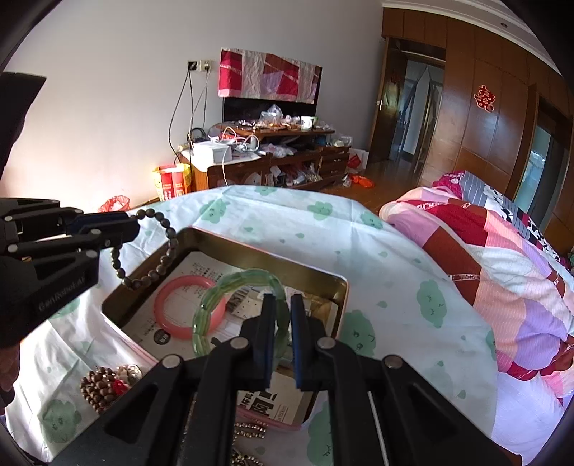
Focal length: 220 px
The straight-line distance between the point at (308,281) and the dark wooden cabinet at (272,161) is 129.1 cm.
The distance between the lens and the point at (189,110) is 117.6 cm.
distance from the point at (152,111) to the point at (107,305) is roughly 140.0 cm
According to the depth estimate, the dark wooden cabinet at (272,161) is 137.7 cm from the camera.
